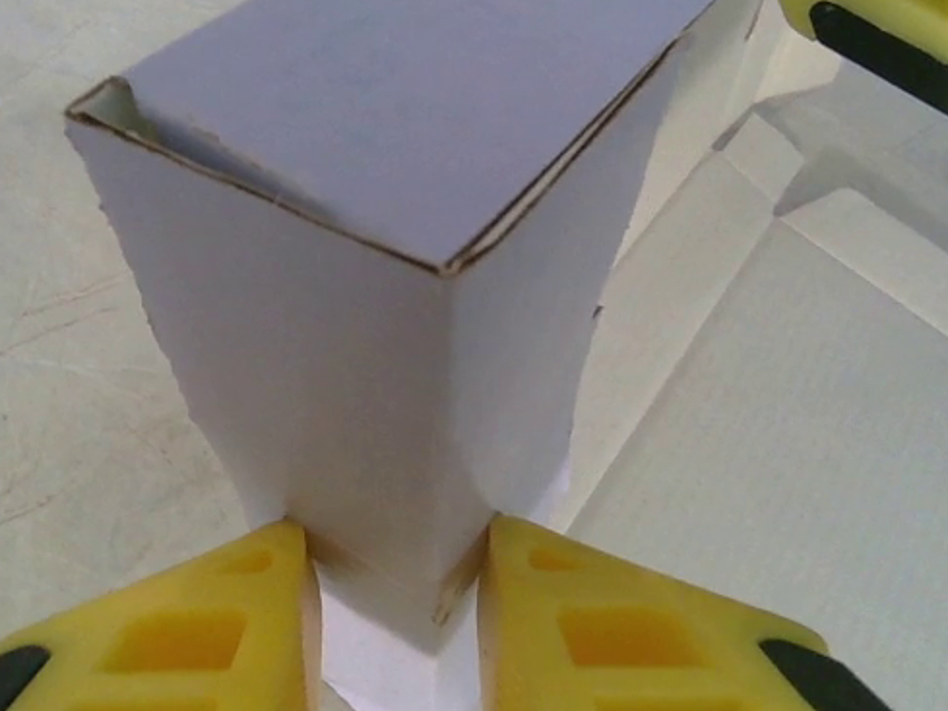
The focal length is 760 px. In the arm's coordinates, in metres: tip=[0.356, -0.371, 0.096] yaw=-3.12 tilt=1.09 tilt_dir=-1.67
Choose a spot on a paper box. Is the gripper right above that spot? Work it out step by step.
Paper box: pixel (464, 26)
Where the gripper would land: (400, 567)
Error right in the image ≈ -0.007 m (as if seen from straight overhead; perspective puts the point's pixel right of the landing spot)
Error up in the image ≈ 0.028 m
Image right, in the arm's axes = (cos(yaw), sin(yaw)) = (cos(-3.12), sin(-3.12)) = (-1.000, -0.022)
Image up, in the arm's axes = (-sin(yaw), cos(yaw)) = (0.022, -1.000)
Move = error right · image right + error up · image up = -0.007 · (-1.000, -0.022) + 0.028 · (0.022, -1.000) = (0.008, -0.028) m
New position = tip + move = (0.356, -0.371) + (0.008, -0.028) = (0.364, -0.399) m
Distance to move = √(0.008² + (-0.028)²) = 0.029 m
Lined up (within 0.02 m)? 0.029 ≥ 0.02, so no
